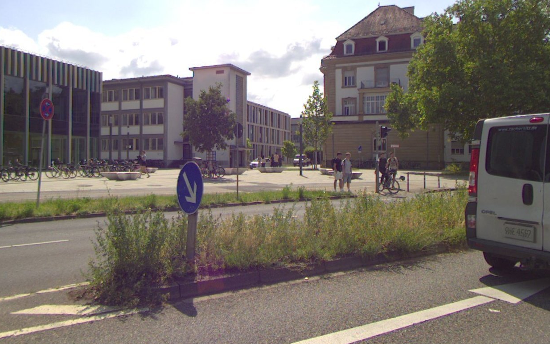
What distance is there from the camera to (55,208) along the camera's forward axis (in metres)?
11.2

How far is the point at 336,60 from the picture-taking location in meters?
63.3

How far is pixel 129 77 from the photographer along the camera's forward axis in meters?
55.2

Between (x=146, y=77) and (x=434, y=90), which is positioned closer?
(x=434, y=90)

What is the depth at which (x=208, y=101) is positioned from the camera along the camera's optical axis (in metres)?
28.2

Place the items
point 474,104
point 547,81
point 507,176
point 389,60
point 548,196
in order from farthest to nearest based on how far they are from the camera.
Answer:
point 389,60 → point 474,104 → point 547,81 → point 507,176 → point 548,196

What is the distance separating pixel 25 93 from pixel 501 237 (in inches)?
1569

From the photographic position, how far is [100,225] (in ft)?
30.7

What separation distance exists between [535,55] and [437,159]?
1790 cm

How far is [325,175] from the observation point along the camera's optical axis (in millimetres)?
29588

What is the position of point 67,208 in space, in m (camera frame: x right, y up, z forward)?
(-5.59, -0.95, 11.33)

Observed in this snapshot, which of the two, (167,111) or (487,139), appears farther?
(167,111)

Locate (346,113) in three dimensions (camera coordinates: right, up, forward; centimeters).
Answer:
(936, 748, 5978)

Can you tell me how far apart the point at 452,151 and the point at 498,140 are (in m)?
1.00

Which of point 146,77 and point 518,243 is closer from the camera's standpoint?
point 518,243

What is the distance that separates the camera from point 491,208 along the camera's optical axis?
5294mm

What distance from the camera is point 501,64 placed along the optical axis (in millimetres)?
36570

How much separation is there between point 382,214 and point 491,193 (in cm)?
221

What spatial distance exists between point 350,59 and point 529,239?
198 ft

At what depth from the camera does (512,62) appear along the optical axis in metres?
46.0

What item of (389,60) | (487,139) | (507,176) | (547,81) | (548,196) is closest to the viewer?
(548,196)

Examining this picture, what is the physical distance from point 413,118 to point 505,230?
4434 centimetres

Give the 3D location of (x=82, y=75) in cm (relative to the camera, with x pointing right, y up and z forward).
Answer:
(-1957, 940, 4240)
